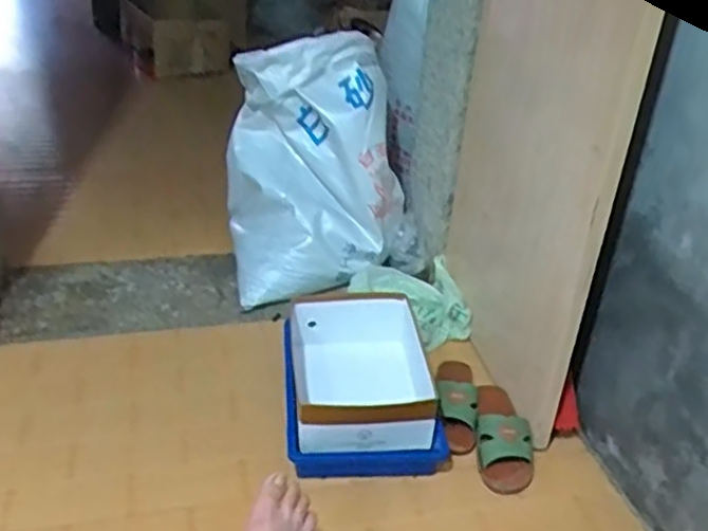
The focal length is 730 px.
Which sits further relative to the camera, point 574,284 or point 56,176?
point 56,176

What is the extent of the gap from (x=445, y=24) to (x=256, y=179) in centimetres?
48.1

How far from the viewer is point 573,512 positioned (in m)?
1.10

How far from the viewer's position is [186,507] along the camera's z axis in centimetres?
104.8

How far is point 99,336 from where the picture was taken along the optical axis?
1360 millimetres

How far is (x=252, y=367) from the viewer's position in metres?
1.31

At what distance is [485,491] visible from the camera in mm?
1122

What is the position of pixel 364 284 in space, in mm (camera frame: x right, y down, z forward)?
(20, 38, 1473)

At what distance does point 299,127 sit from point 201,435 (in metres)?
0.64

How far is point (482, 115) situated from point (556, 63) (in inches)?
11.47

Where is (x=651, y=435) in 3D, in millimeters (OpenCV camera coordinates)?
(437, 249, 1064)

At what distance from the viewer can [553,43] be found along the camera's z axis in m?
1.06

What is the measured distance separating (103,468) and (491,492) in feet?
1.95

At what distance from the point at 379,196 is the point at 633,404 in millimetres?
651

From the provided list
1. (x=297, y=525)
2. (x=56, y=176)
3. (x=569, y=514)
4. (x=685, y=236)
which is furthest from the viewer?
(x=56, y=176)

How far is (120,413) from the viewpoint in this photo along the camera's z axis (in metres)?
1.21

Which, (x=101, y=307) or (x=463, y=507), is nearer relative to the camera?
(x=463, y=507)

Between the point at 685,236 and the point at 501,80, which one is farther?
the point at 501,80

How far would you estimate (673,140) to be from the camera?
962 millimetres

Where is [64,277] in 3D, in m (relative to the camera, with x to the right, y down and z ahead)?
(-0.598, 0.025, 1.500)

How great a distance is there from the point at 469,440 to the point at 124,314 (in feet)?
2.25

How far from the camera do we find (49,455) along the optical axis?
3.544 ft

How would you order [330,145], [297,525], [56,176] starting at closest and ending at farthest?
[297,525] → [330,145] → [56,176]
